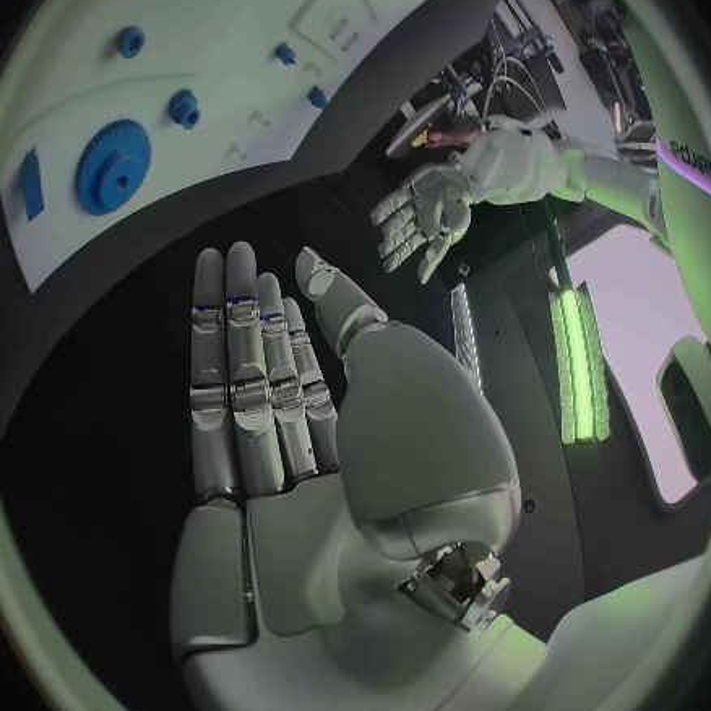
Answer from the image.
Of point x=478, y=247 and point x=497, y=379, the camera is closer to point x=497, y=379.
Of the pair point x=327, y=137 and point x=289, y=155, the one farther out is point x=327, y=137.
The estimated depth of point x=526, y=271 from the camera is 1.90 m.
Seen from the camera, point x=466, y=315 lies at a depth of 2.21 m.
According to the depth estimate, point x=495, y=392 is 1.52 m from the camera.
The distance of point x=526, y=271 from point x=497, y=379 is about 1.20 m.
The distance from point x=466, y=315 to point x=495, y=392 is 0.91 m.
